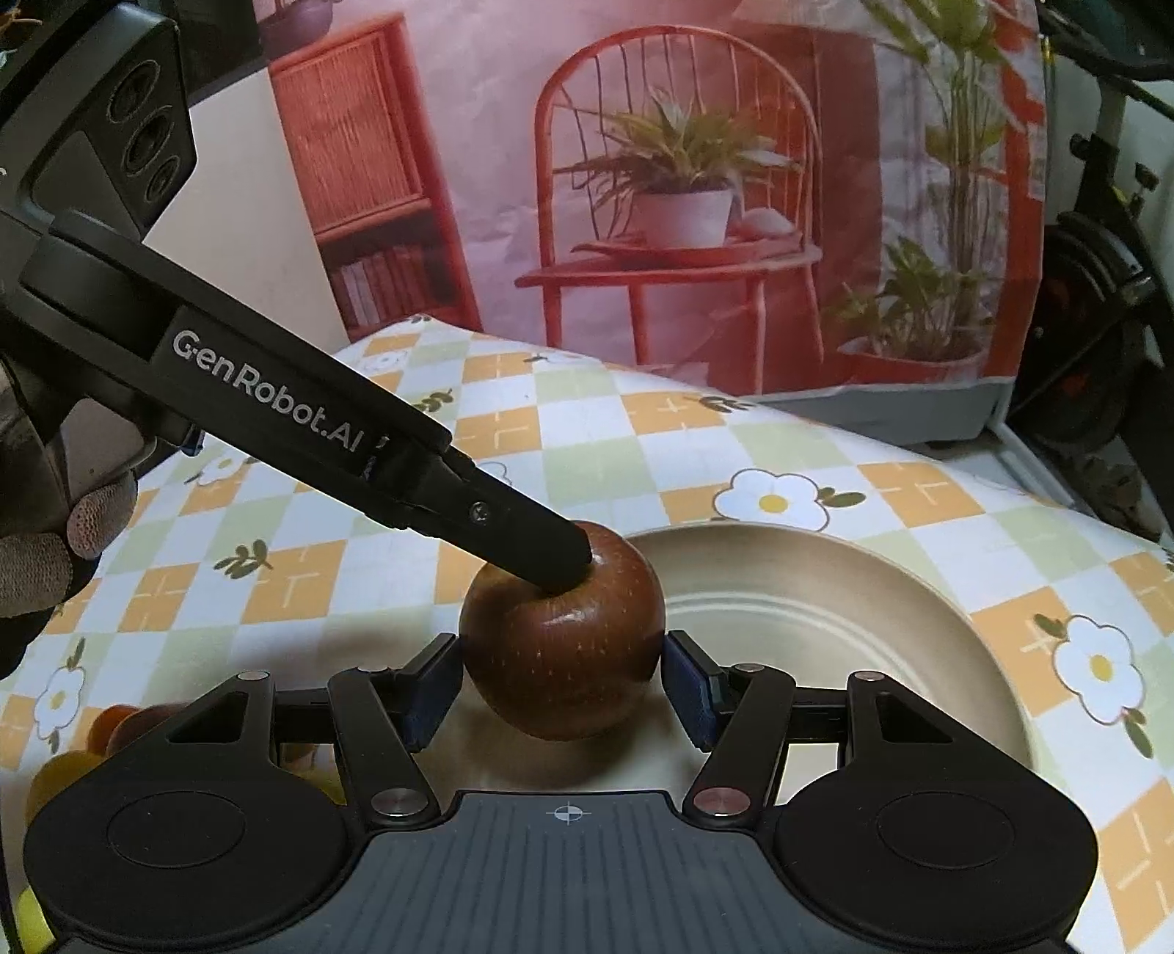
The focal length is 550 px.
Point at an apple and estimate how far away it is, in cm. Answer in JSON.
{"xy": [563, 635], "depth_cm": 12.1}
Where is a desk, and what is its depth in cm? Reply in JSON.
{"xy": [513, 434], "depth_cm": 33.6}
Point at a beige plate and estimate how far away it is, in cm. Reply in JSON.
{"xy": [866, 609], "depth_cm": 17.4}
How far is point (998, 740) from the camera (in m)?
0.117
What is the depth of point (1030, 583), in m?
0.179
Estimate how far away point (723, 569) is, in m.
0.201
